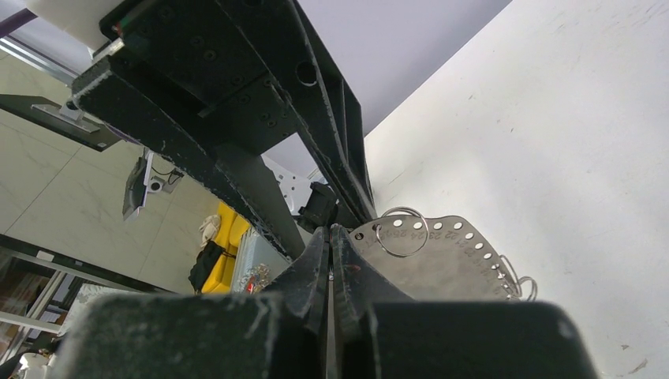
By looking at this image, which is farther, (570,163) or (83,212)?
(83,212)

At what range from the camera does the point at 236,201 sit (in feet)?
0.510

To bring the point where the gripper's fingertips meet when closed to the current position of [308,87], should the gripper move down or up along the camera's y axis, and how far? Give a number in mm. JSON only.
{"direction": "up", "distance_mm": 60}

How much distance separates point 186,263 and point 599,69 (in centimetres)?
287.6

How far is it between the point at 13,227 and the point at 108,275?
616mm

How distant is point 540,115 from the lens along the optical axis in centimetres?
46.8

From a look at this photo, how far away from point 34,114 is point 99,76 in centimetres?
80.3

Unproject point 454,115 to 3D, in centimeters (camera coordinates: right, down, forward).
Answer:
(21.6, -13.8, 61.2)

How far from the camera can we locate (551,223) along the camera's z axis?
0.386m

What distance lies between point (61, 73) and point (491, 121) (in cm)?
89.1

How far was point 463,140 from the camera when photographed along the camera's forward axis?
22.15 inches

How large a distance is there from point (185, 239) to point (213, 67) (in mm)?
3003

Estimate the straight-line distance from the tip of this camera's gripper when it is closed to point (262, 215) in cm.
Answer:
3.5

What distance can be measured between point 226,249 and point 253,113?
261.8cm

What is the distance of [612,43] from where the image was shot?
1.430 feet

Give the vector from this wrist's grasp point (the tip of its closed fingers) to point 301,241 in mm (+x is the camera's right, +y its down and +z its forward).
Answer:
(-17, 9, 36)

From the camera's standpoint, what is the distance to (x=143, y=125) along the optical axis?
13.4cm

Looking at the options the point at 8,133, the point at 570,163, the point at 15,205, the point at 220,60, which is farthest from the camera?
the point at 8,133

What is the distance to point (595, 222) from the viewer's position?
0.352 meters

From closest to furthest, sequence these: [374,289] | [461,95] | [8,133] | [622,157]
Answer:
1. [374,289]
2. [622,157]
3. [461,95]
4. [8,133]

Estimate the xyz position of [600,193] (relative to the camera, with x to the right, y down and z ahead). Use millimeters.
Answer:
(284, 2, 360)

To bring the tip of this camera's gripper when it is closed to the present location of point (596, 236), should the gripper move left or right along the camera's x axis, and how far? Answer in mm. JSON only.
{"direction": "right", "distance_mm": 269}

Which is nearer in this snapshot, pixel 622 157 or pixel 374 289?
pixel 374 289

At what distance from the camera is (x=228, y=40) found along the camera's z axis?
128 mm

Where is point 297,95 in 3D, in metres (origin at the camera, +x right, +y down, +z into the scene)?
(-0.015, -0.039, 0.137)

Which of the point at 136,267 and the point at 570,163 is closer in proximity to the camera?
the point at 570,163

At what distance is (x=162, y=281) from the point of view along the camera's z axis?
2.558 m
